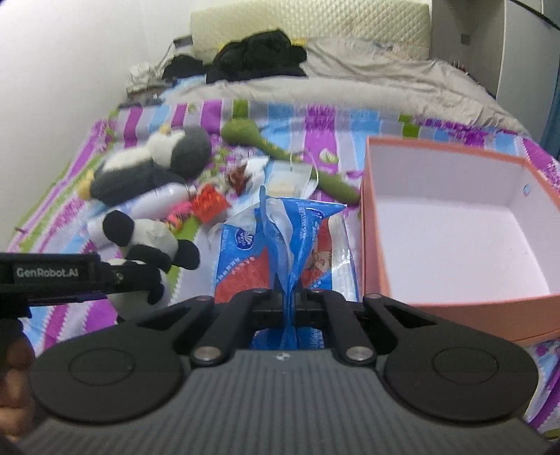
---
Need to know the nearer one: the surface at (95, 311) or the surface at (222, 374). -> the surface at (222, 374)
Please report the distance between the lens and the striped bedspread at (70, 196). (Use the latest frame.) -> approx. 58.2 cm
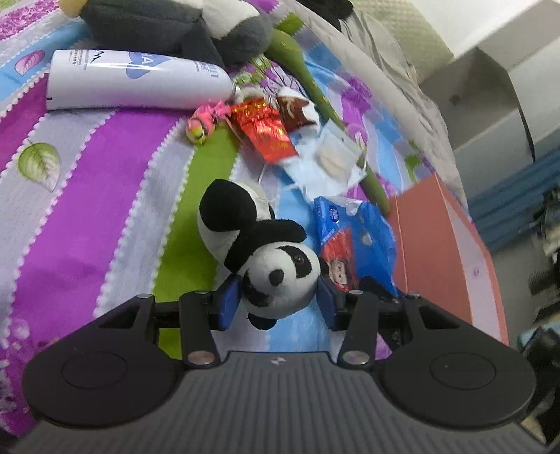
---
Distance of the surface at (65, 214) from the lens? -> approx. 14.5 cm
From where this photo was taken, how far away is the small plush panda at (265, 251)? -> approx. 14.4 cm
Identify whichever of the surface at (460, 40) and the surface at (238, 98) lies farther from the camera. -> the surface at (460, 40)
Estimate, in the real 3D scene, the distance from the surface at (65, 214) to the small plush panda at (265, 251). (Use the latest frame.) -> approx. 15.1 cm
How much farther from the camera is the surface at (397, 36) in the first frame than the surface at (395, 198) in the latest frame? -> 101.0 cm
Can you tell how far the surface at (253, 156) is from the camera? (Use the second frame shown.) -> approx. 30.3 cm
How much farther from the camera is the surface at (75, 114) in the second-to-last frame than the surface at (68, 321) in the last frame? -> 93.7 cm
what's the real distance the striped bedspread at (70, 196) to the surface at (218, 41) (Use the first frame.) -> approx. 164.2 cm
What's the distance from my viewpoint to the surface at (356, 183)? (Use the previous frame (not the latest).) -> approx. 49.1 cm
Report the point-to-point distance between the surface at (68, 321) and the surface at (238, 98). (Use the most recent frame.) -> approx. 31.1 cm
